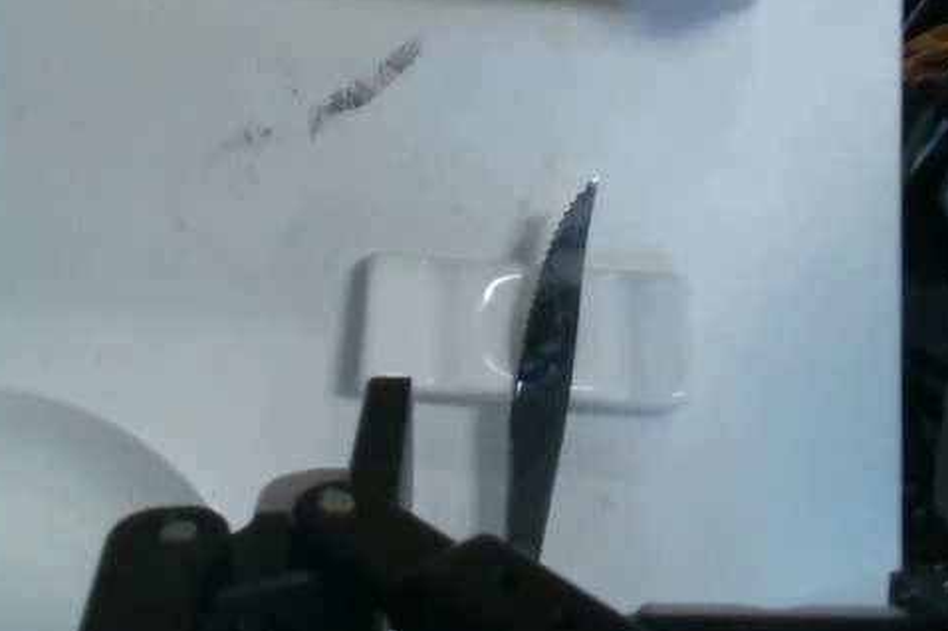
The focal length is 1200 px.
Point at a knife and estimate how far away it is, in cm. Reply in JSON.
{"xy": [544, 374], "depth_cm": 37.2}
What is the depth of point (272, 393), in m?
0.377
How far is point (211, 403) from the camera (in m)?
0.373
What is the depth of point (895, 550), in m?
0.397
